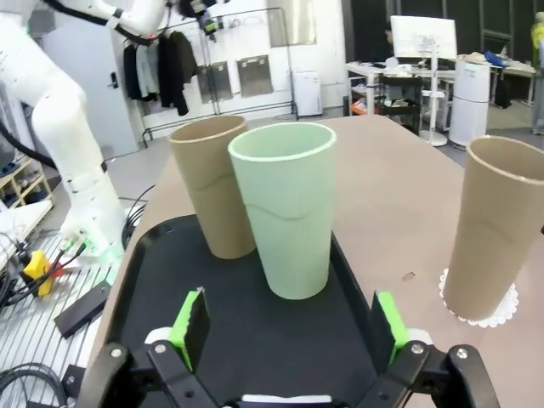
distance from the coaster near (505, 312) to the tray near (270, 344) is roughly 9.6 inches
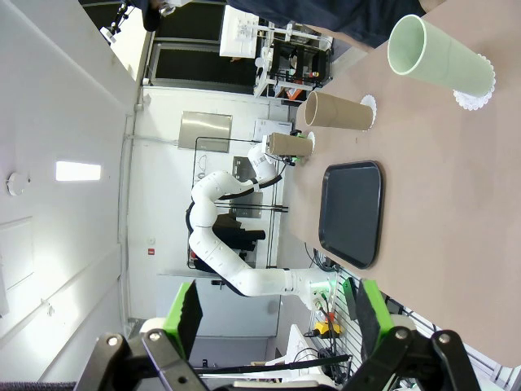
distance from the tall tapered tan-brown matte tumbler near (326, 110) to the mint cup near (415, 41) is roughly 12.2 inches
